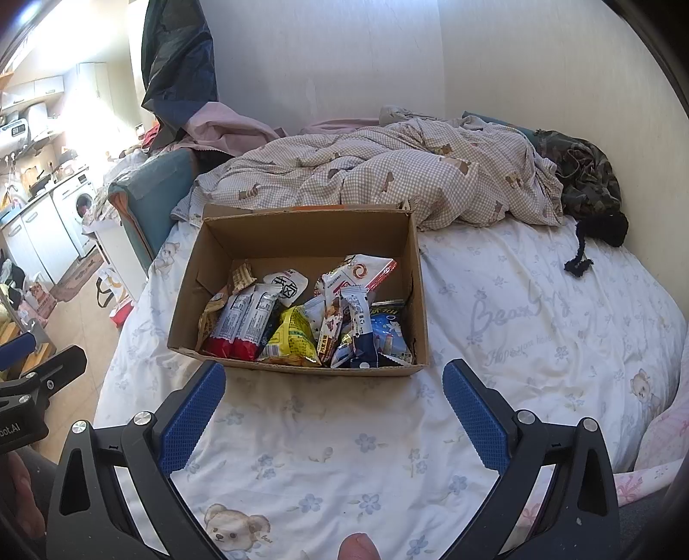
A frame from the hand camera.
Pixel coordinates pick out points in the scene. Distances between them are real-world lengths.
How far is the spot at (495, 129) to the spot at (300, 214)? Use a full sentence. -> Between the spot at (495, 129) and the spot at (300, 214), the distance is 31.5 in.
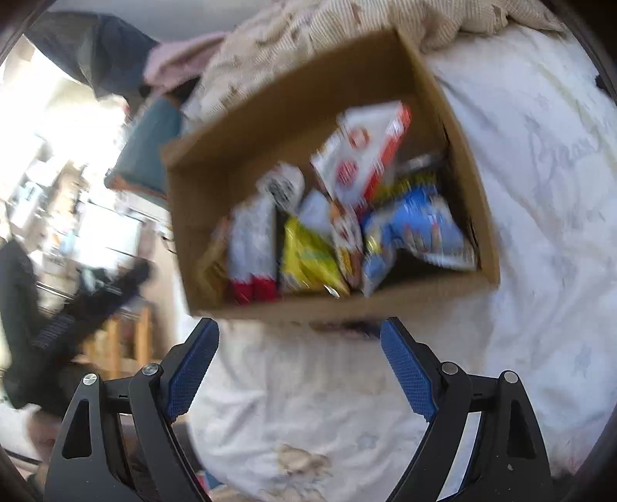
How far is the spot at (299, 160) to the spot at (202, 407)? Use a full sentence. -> Between the spot at (299, 160) and the spot at (202, 407), the distance is 15.2 in.
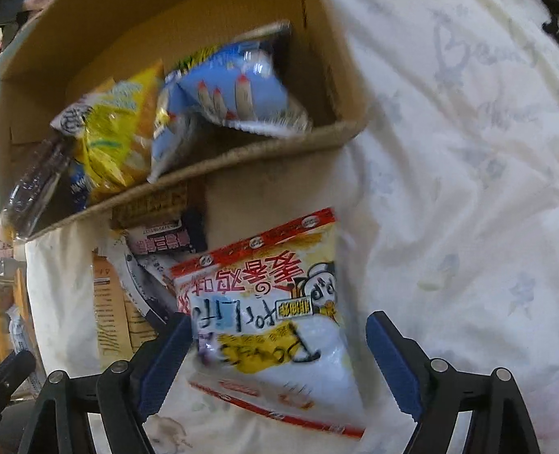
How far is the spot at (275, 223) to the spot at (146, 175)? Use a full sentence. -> Between the spot at (275, 223) and the spot at (146, 175), the distance is 3.2 in.
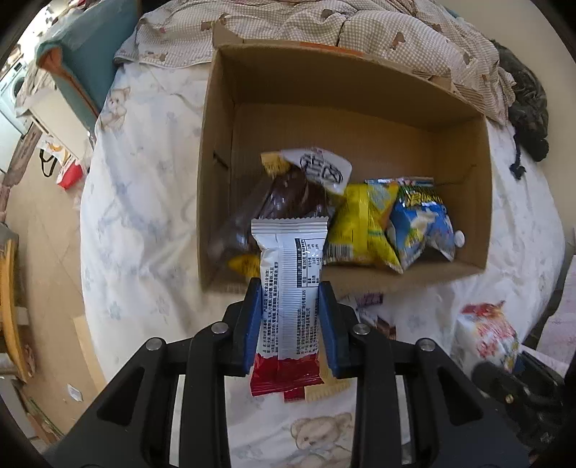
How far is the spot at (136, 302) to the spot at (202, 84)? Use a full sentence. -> Between the spot at (136, 302) and the spot at (202, 84), the distance is 14.0 in.
